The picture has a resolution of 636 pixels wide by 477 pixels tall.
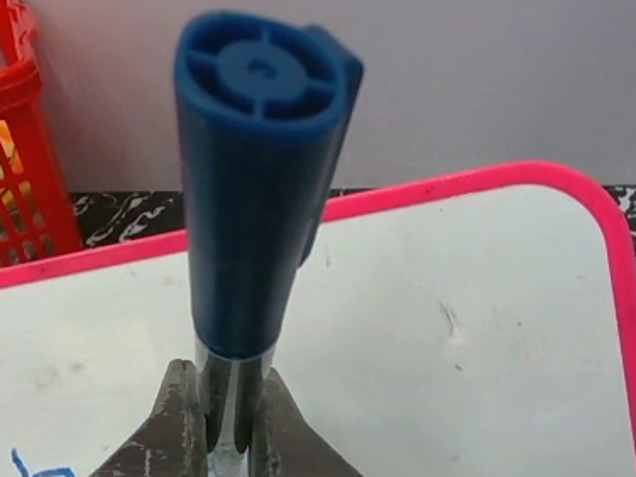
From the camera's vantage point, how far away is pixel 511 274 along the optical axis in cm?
17.5

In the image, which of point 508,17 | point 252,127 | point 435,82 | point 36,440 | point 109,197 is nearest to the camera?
point 252,127

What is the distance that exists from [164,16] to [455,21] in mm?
273

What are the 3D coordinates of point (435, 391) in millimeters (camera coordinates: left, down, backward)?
(-31, 40, -176)

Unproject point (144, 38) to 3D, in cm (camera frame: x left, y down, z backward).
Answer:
(17.6, -20.2, -67.2)

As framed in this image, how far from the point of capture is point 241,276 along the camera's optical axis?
0.064m

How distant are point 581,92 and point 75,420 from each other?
539 millimetres

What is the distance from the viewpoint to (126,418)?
0.608ft

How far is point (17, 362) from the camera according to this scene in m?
0.189

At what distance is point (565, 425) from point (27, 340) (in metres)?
0.151

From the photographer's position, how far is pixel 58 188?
1.661 ft

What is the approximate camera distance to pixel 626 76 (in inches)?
23.10

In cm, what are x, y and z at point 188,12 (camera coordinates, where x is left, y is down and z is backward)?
(12.5, -21.6, -64.5)

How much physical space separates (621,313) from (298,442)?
0.350 feet

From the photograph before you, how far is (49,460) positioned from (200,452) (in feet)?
0.389

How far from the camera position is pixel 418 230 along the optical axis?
0.179 metres

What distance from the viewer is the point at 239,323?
7.4 cm

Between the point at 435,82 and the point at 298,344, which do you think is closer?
the point at 298,344

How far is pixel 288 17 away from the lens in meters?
0.624

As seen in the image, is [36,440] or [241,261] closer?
[241,261]

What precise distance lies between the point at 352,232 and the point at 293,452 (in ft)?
0.311

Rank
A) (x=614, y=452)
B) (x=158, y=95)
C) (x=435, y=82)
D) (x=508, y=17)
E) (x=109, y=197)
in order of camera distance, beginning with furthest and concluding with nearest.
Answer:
(x=109, y=197)
(x=158, y=95)
(x=435, y=82)
(x=508, y=17)
(x=614, y=452)

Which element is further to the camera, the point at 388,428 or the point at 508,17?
the point at 508,17
